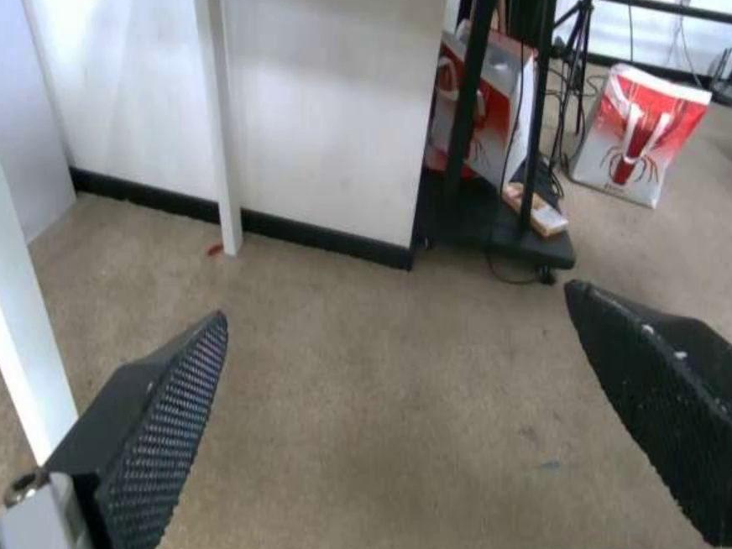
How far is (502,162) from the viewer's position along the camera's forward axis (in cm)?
106.9

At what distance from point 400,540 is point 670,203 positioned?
1.448m

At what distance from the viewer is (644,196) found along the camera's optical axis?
1.409m

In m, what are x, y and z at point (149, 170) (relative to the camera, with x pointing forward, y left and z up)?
(1.013, 0.546, 0.195)

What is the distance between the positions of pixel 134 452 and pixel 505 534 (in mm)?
679

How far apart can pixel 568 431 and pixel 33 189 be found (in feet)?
4.000

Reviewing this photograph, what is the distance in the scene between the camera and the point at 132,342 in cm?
78.3

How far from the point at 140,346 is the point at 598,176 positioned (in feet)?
4.775

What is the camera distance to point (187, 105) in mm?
920

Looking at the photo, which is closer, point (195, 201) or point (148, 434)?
point (148, 434)

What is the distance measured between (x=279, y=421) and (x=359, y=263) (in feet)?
1.304

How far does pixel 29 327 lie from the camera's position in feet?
1.527

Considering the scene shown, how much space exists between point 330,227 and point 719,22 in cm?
271.6

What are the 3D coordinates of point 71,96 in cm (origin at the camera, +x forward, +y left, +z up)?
(94.4, 69.6, 31.7)

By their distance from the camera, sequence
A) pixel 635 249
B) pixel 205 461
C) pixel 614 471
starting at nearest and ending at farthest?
pixel 205 461 → pixel 614 471 → pixel 635 249

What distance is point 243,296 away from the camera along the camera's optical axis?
0.894m

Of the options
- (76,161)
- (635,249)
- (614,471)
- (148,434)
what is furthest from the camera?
(635,249)

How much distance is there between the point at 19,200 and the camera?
34.86 inches

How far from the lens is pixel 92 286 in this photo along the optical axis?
857mm

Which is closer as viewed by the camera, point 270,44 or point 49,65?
point 270,44

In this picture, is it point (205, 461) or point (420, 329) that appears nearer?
point (205, 461)

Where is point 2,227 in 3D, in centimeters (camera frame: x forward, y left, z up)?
(41.2, 37.6, 3.6)

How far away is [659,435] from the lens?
0.272 feet
